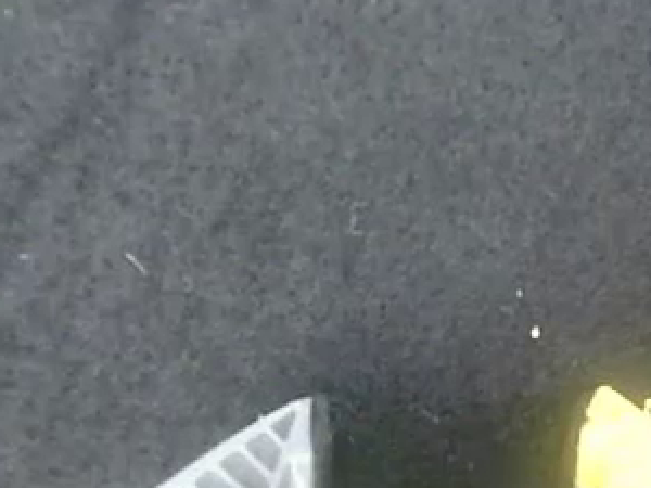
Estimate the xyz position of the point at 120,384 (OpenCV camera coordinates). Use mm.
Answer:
(-29, 20, 144)

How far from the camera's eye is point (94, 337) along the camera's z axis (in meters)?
0.144

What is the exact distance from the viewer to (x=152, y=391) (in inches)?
5.67

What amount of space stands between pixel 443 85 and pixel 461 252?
0.076 ft

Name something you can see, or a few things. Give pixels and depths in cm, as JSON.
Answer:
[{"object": "table", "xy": [415, 27], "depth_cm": 13.4}]

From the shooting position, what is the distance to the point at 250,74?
0.448ft

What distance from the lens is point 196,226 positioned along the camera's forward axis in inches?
5.54

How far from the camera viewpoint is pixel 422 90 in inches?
5.33

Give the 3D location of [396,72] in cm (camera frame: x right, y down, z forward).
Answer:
(1.0, -2.3, 13.5)

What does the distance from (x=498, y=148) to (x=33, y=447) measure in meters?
0.079

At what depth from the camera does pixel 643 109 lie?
0.434 feet

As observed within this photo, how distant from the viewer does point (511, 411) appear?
139 millimetres

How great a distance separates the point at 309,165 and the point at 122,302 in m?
0.033

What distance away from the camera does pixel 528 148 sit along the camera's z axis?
13.4 cm
